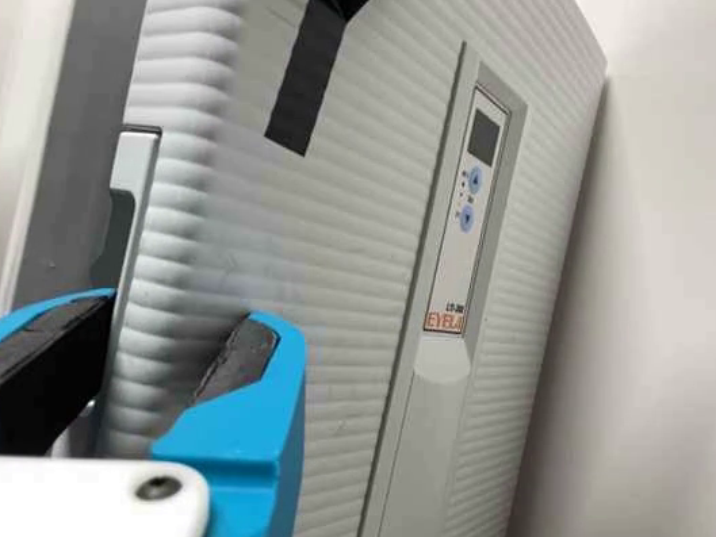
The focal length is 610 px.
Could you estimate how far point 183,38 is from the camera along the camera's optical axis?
0.117 m

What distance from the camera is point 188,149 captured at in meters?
0.115

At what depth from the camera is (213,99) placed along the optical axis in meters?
0.116

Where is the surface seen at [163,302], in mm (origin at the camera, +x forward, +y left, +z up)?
(114, 37, -6)

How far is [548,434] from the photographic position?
0.339m

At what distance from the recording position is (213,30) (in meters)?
0.116

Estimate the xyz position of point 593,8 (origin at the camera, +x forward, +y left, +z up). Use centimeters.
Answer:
(35.0, -13.3, 14.6)

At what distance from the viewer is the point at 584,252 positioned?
1.110 ft

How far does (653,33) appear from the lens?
32.7 cm

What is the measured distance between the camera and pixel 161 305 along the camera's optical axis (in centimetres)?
11.4

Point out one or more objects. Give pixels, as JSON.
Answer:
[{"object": "door", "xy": [336, 252]}]
